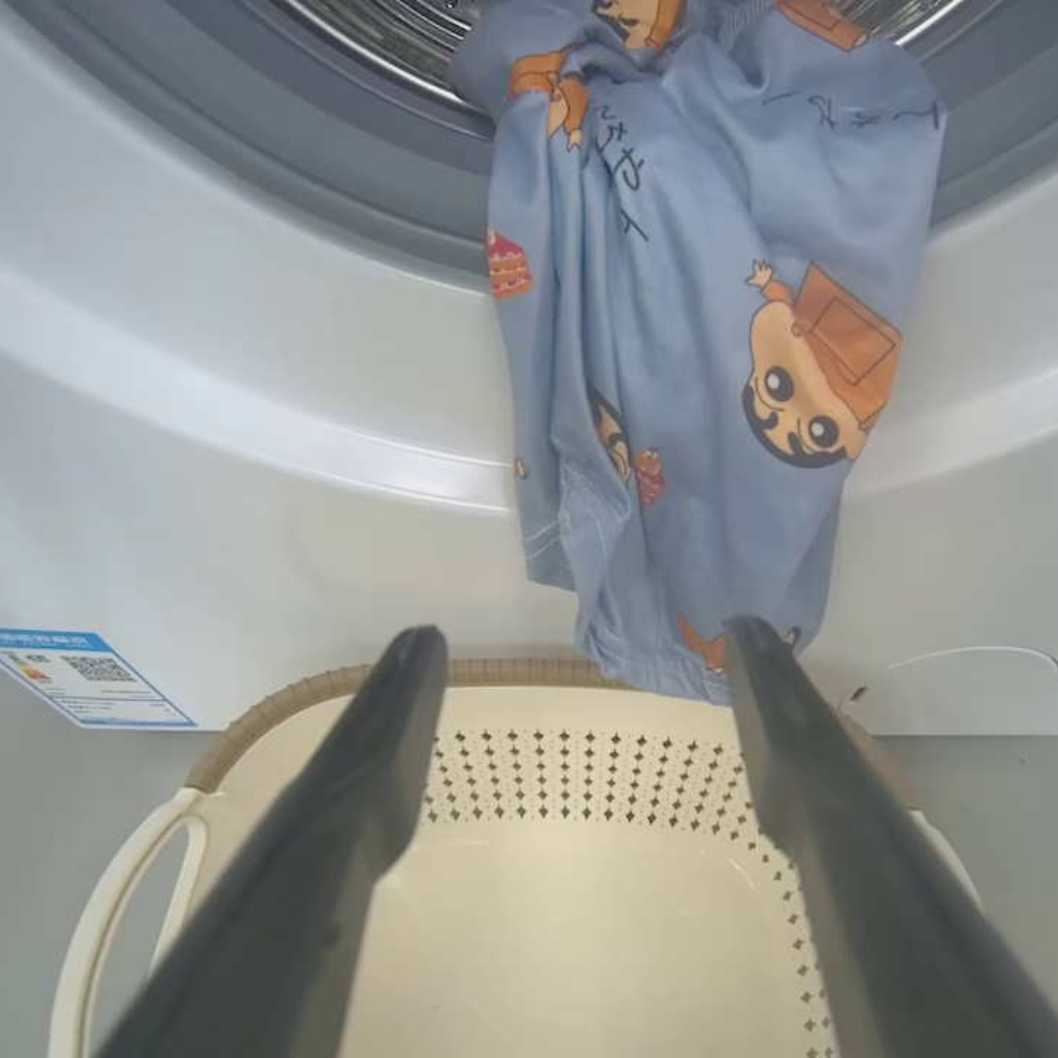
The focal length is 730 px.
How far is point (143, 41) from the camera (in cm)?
18.4
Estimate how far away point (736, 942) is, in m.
0.364
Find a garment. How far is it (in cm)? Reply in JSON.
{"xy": [714, 166], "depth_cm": 17.8}
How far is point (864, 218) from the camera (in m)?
0.174
